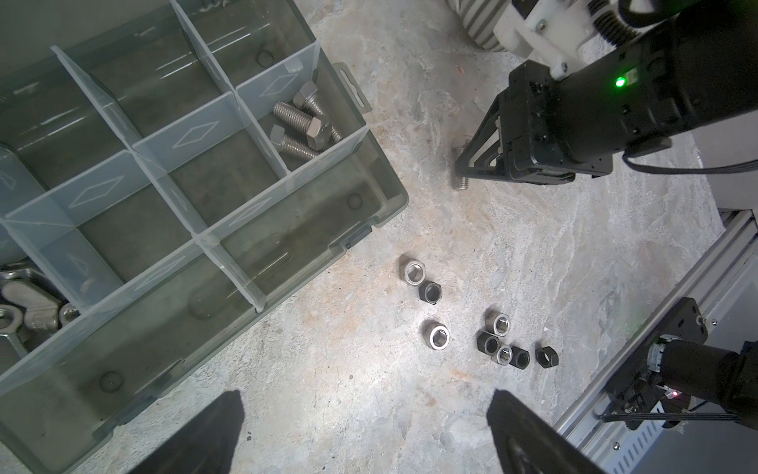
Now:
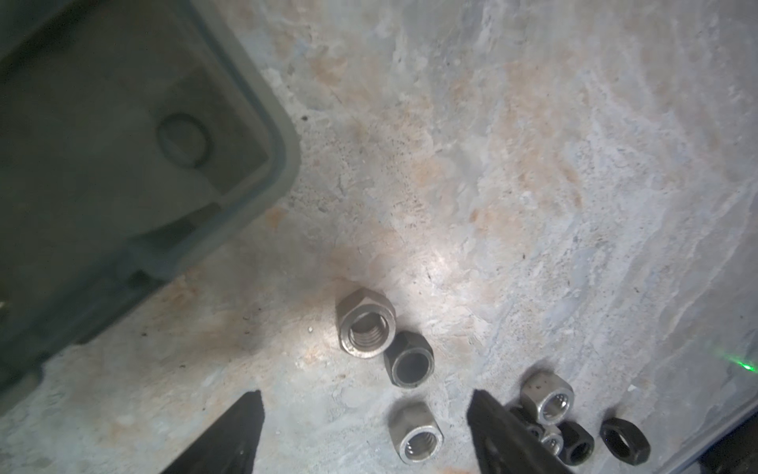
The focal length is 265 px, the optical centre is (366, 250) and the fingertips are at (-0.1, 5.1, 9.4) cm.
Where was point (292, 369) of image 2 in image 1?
[381, 295]
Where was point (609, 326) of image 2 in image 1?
[522, 289]
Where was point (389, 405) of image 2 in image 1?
[422, 321]
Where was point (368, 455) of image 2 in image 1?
[413, 352]
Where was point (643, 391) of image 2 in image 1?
[553, 332]
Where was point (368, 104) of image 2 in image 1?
[411, 190]
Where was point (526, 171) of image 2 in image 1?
[469, 215]
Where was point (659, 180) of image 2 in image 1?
[525, 220]
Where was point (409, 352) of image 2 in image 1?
[431, 284]
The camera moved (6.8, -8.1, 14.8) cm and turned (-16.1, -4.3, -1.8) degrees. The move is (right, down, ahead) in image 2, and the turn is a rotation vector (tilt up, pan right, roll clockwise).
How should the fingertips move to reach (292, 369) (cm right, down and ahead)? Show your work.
Same point in image 1: (381, 295)
Lens distortion: small
Corrected for the turn = (381, 295) rotated by (16.1, 4.3, 1.8) degrees = (401, 221)
Parallax in y = 221 − 369 = -148 px
Pixels from centre = 221 − 250 = -29 px
Depth = (focal length × move down − pixels from centre × move ahead) ÷ parallax = (265 × (-8.1) − (-29) × 14.8) ÷ (-148) = (-2146.5 − (-429.2)) ÷ (-148) = -1717.3 ÷ (-148) = 11.6 cm
Right of the camera ≈ -3.2 cm
Down from the camera ≈ 4.8 cm
Offset = (right, down, depth) − fingertips = (-3.2, 4.8, 11.6) − (-0.1, 5.1, 9.4) = (-3.1, -0.3, 2.2) cm
Between the fingers? no
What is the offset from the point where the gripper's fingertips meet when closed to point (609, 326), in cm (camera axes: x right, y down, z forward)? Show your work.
Same point in image 1: (522, 289)
Lens distortion: small
Corrected for the turn = (522, 289) rotated by (16.1, 4.3, 1.8) degrees = (549, 220)
Parallax in y = 220 − 326 = -106 px
Pixels from centre = 220 − 250 = -30 px
Depth = (focal length × move down − pixels from centre × move ahead) ÷ parallax = (265 × (-8.1) − (-30) × 14.8) ÷ (-106) = (-2146.5 − (-444)) ÷ (-106) = -1702.5 ÷ (-106) = 16.1 cm
Right of the camera ≈ 14.9 cm
Down from the camera ≈ 4.2 cm
Offset = (right, down, depth) − fingertips = (14.9, 4.2, 16.1) − (-0.1, 5.1, 9.4) = (15.0, -0.9, 6.7) cm
Between the fingers? no
